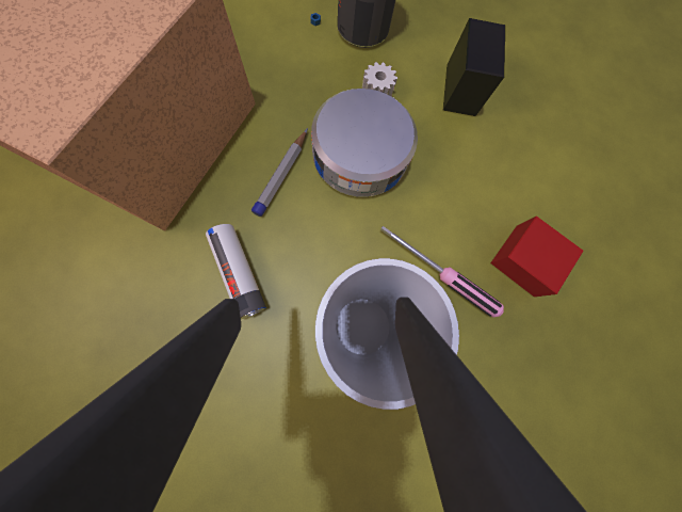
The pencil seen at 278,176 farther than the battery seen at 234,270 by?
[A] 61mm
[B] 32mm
[B] 32mm

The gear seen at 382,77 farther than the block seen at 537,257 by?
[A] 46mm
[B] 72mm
[A] 46mm

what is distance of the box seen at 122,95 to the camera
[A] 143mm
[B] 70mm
[A] 143mm

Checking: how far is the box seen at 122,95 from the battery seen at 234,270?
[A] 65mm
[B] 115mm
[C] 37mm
[B] 115mm

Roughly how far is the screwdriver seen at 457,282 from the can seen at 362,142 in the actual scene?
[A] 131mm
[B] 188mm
[A] 131mm

